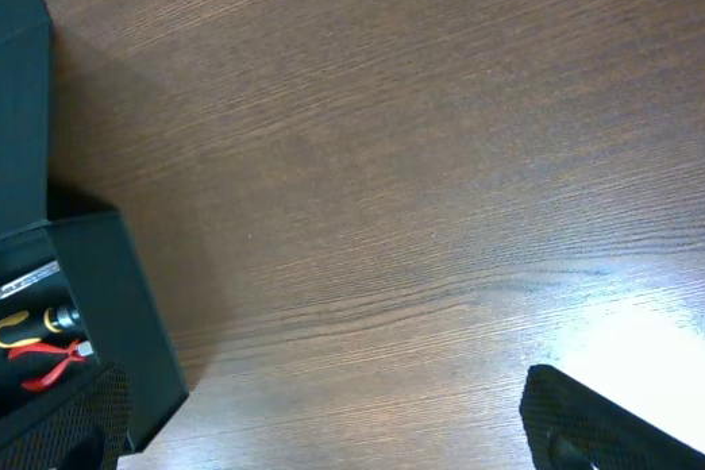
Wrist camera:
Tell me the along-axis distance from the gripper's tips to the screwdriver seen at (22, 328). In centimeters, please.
23.8 centimeters.
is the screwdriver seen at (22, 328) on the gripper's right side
No.
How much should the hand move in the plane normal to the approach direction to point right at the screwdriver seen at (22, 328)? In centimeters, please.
Left by 27.0 centimeters and down by 17.2 centimeters.
